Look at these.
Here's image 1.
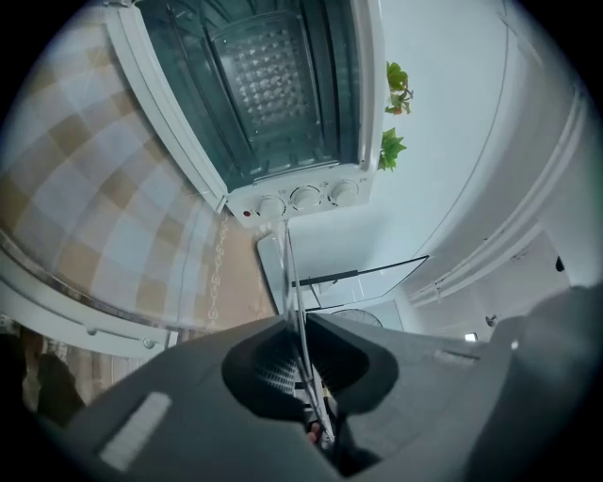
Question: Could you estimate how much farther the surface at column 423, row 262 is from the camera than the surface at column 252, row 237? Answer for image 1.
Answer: 20.4 inches.

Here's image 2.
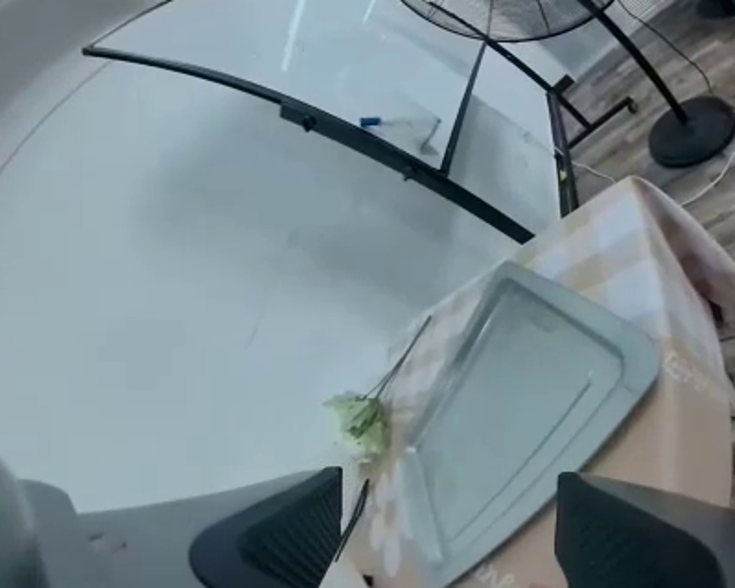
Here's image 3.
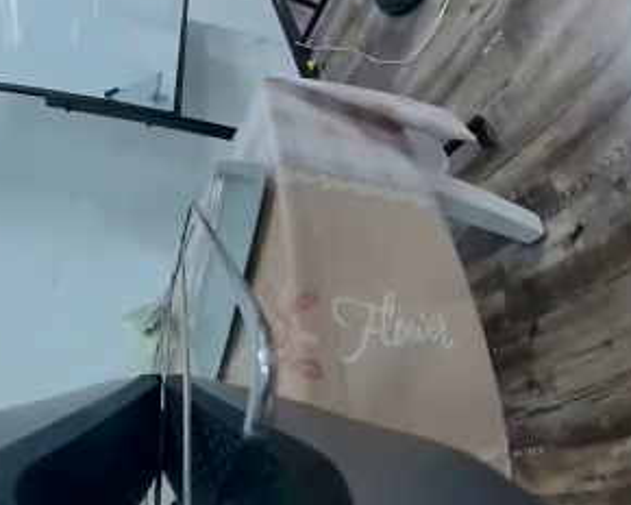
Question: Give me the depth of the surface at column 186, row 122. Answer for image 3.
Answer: 26.9 inches.

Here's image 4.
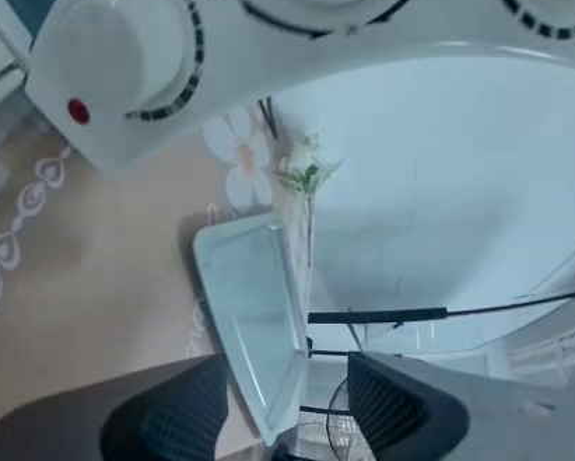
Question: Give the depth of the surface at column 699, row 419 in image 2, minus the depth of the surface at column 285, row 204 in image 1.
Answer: -5.7 inches.

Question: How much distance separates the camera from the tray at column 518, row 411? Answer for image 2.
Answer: 7.7 inches.

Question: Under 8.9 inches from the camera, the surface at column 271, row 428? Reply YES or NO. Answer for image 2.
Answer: NO.

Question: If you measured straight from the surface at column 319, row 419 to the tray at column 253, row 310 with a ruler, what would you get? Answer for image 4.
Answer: 105.4 inches.

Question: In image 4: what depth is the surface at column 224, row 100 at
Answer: 2.5 inches.

